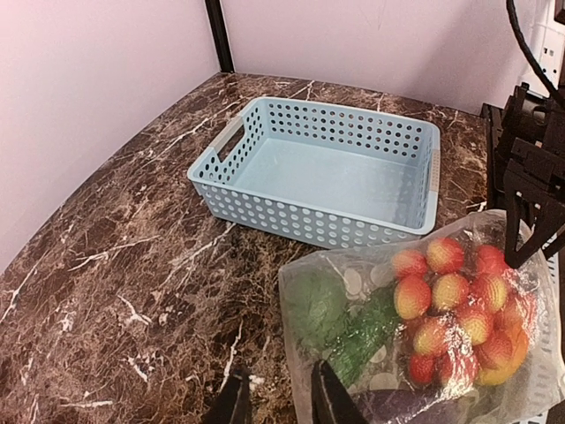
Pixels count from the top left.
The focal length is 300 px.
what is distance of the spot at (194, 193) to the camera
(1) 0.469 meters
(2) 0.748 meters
1
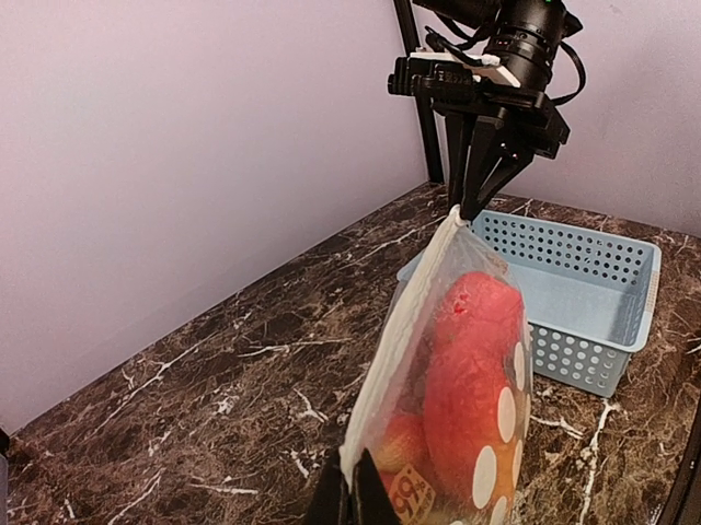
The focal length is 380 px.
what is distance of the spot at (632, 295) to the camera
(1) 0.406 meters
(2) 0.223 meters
1
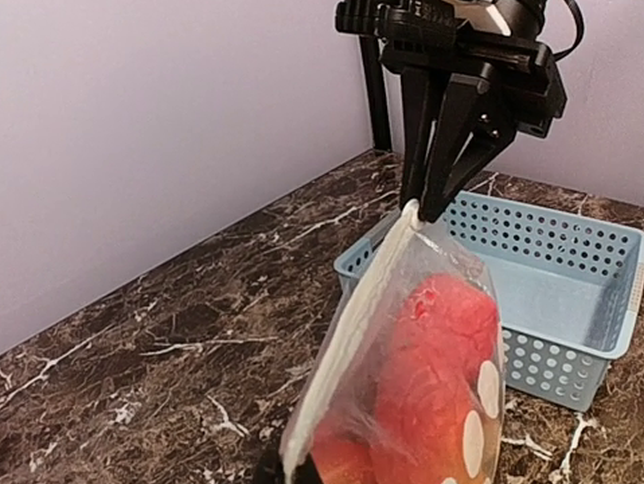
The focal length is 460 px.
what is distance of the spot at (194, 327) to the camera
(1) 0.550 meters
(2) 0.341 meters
1
